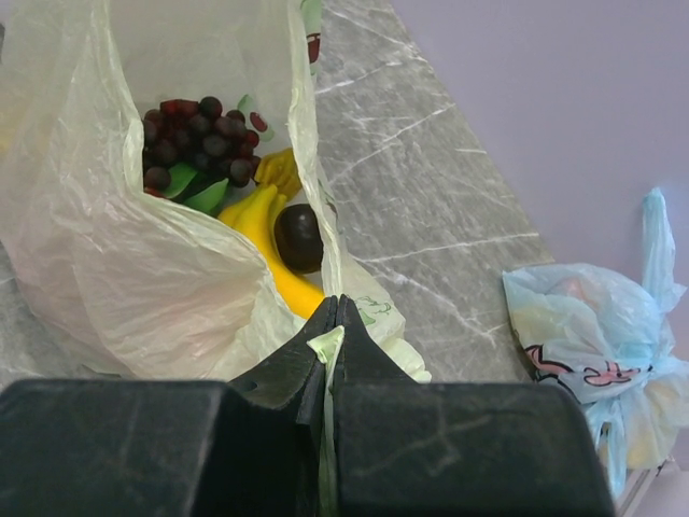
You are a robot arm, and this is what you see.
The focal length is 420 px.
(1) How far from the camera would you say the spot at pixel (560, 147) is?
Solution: Estimated at 57.5 cm.
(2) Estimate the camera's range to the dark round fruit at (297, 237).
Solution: That's 37.2 cm.
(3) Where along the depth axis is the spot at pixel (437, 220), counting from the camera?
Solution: Somewhere near 56.2 cm.
